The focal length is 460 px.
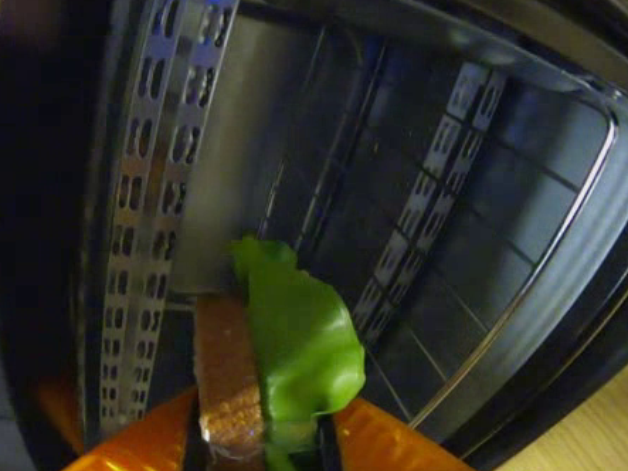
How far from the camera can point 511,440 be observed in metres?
0.164

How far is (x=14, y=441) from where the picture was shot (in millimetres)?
724

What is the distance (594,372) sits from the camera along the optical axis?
0.446ft

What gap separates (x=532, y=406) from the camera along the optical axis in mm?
156
